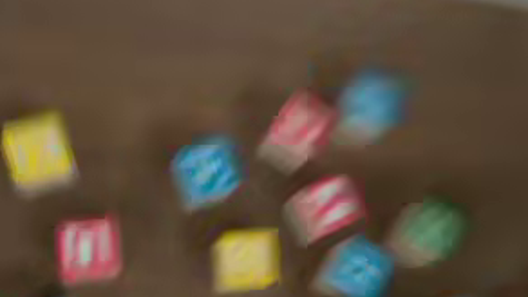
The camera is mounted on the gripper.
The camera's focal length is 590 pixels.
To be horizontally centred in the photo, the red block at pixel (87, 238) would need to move right.
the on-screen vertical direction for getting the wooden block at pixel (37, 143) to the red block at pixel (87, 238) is down
